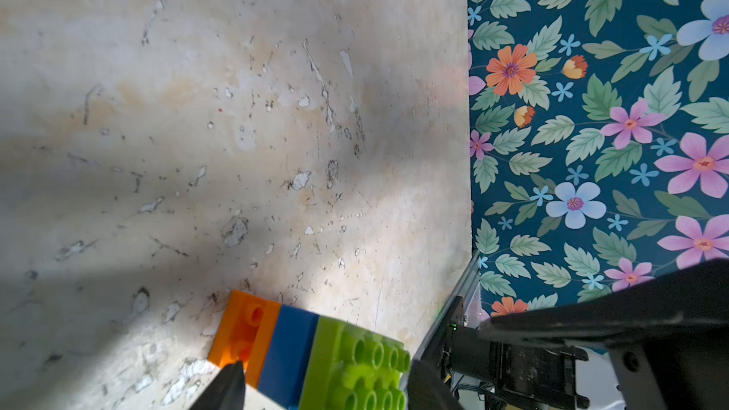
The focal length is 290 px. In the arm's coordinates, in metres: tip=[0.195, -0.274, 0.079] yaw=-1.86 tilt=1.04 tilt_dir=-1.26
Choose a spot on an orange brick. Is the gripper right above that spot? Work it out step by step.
Orange brick: pixel (251, 314)
Where the gripper would land: (297, 364)
Gap right in the image ≈ 0.008 m (measured in the arm's xy plane; from this camera angle, the point appears left of the landing spot)
Gap up in the image ≈ 0.010 m
Image right, in the arm's axes = (cos(yaw), sin(yaw)) = (cos(-1.86), sin(-1.86)) = (-0.285, -0.958)
Image up, in the arm's axes = (-sin(yaw), cos(yaw)) = (0.958, -0.285)
Move = gap right × image right + gap up × image up = 0.008 × (-0.285, -0.958) + 0.010 × (0.958, -0.285) = (0.007, -0.011) m
Goal = tip + move = (0.195, -0.274) + (0.007, -0.011) = (0.202, -0.285) m
Distance to move = √(0.007² + (-0.011)²) = 0.013 m
Lined up (within 0.02 m)? 0.013 < 0.02, so yes
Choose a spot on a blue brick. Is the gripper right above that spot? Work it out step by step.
Blue brick: pixel (280, 382)
Where the gripper would land: (297, 364)
Gap right in the image ≈ -0.001 m
Gap up in the image ≈ -0.008 m
Image right, in the arm's axes = (cos(yaw), sin(yaw)) = (cos(-1.86), sin(-1.86)) = (-0.285, -0.958)
Image up, in the arm's axes = (-sin(yaw), cos(yaw)) = (0.958, -0.285)
Move = gap right × image right + gap up × image up = -0.001 × (-0.285, -0.958) + (-0.008) × (0.958, -0.285) = (-0.007, 0.003) m
Goal = tip + move = (0.195, -0.274) + (-0.007, 0.003) = (0.188, -0.271) m
Distance to move = √((-0.007)² + 0.003²) = 0.008 m
Lined up (within 0.02 m)? 0.008 < 0.02, so yes
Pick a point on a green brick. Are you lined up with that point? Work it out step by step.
Green brick: pixel (358, 364)
Where the gripper would land: (297, 364)
Gap right in the image ≈ 0.016 m
Gap up in the image ≈ -0.001 m
Image right, in the arm's axes = (cos(yaw), sin(yaw)) = (cos(-1.86), sin(-1.86)) = (-0.285, -0.958)
Image up, in the arm's axes = (-sin(yaw), cos(yaw)) = (0.958, -0.285)
Move = gap right × image right + gap up × image up = 0.016 × (-0.285, -0.958) + (-0.001) × (0.958, -0.285) = (-0.006, -0.015) m
Goal = tip + move = (0.195, -0.274) + (-0.006, -0.015) = (0.189, -0.289) m
Distance to move = √((-0.006)² + (-0.015)²) = 0.016 m
Lined up (within 0.02 m)? 0.016 < 0.02, so yes
